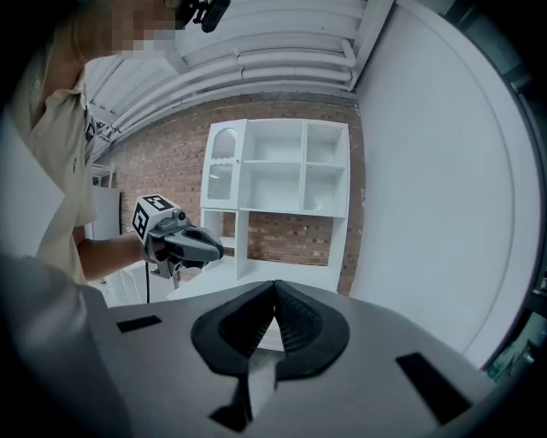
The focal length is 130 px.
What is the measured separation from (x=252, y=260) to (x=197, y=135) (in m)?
1.424

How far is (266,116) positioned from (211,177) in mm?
825

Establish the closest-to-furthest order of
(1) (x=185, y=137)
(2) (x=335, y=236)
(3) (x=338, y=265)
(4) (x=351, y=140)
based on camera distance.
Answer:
(3) (x=338, y=265)
(2) (x=335, y=236)
(4) (x=351, y=140)
(1) (x=185, y=137)

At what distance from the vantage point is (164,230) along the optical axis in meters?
0.193

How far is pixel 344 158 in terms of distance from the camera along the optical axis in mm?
753

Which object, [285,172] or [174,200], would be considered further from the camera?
[174,200]

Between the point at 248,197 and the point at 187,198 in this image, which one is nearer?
the point at 248,197

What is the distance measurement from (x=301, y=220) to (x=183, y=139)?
157.5 centimetres

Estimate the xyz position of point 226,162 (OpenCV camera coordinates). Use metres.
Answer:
(-0.327, -0.379, 0.807)

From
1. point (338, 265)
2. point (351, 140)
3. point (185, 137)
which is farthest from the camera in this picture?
point (185, 137)

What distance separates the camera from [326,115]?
102.1 centimetres

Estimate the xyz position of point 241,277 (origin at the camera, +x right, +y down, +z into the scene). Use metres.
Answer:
(-0.247, 0.447, 0.908)

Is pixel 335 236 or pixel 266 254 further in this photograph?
pixel 266 254

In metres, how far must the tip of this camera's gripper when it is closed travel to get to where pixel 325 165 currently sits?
0.817

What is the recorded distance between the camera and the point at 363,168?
40.07 inches

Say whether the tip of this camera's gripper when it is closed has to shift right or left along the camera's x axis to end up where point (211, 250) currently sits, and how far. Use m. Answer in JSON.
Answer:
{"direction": "left", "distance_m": 0.093}

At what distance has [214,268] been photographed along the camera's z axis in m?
0.988

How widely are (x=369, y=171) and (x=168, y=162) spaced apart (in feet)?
6.952

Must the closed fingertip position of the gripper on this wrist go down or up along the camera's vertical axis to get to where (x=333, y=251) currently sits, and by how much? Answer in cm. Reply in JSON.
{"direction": "down", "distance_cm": 20.4}

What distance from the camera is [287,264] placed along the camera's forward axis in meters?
1.043

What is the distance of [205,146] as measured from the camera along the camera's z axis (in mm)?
1150

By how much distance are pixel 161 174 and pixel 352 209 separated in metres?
2.131

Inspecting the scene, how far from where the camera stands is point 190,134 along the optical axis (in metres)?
1.162

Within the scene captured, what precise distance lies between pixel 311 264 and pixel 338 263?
0.328 meters

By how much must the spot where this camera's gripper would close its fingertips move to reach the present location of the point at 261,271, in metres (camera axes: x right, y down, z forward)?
(-0.103, 0.392, 0.923)

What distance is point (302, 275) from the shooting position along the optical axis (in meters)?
1.015

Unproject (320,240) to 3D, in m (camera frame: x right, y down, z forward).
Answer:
(0.407, 0.198, 1.087)
